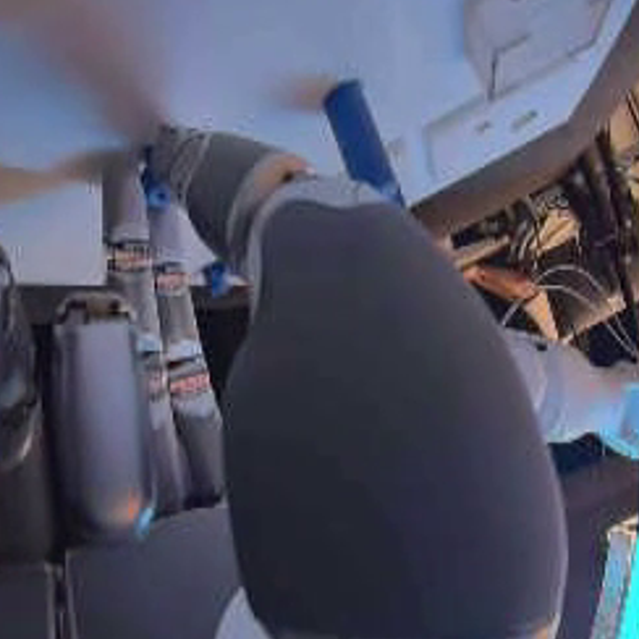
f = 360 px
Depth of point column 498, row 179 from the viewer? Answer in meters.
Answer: From where the picture was taken, point column 498, row 179 is about 0.433m away.
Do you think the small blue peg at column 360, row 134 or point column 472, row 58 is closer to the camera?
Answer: Looking at the small blue peg at column 360, row 134 and point column 472, row 58, what sits nearer the lens is the small blue peg at column 360, row 134.
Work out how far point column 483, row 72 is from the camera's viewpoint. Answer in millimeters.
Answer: Point column 483, row 72 lies at roughly 142mm from the camera.
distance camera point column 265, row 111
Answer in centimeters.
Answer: The range from the camera to point column 265, row 111 is 12.2cm.
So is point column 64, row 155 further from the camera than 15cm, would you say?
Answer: no
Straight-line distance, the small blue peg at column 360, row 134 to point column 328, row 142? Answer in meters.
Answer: The segment joining the small blue peg at column 360, row 134 and point column 328, row 142 has a length of 0.051m.
